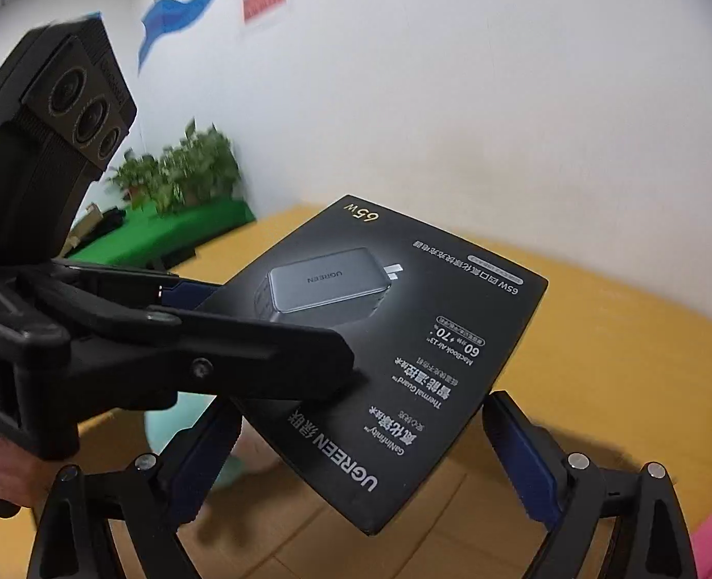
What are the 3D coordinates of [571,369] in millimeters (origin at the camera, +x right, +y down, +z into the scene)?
(272, 97, 322)

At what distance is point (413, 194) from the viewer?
0.705m

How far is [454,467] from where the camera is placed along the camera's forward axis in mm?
233

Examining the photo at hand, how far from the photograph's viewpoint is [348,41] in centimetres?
58.8

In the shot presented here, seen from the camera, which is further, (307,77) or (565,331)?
(307,77)

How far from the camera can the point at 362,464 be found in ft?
0.261

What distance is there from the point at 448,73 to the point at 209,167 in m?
0.858

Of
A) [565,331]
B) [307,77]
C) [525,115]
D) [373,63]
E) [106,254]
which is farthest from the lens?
[106,254]

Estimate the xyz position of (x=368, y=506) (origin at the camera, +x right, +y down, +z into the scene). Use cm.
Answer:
(0.3, 5.9, 7.2)

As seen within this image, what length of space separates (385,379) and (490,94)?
0.605m

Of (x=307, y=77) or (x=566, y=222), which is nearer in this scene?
(x=566, y=222)

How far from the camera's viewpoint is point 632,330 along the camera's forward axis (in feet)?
1.169

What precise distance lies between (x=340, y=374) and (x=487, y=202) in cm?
61.0

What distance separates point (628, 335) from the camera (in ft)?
1.152

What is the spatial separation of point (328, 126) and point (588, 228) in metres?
0.661

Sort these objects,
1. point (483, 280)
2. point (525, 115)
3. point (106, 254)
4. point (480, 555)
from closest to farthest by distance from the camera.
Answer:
point (483, 280) → point (480, 555) → point (525, 115) → point (106, 254)

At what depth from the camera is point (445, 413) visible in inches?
3.44

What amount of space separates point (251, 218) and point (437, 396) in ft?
4.000

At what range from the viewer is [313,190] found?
2.962 ft

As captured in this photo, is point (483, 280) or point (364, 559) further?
point (364, 559)

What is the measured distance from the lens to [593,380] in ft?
0.980

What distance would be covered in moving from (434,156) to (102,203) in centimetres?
219.6

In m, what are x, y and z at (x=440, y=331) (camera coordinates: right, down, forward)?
(0.029, 0.014, 0.105)
